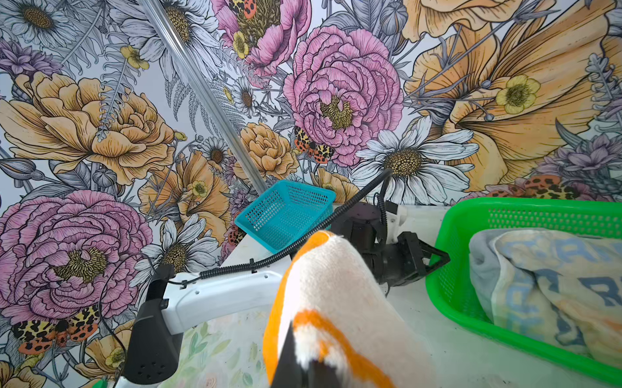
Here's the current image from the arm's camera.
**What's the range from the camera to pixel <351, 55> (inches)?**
20.9 in

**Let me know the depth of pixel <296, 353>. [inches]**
2.7 in

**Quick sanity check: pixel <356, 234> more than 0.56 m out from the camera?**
no

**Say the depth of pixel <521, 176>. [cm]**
50.3 cm

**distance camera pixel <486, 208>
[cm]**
44.5 cm

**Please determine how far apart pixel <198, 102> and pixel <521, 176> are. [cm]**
97.9 cm

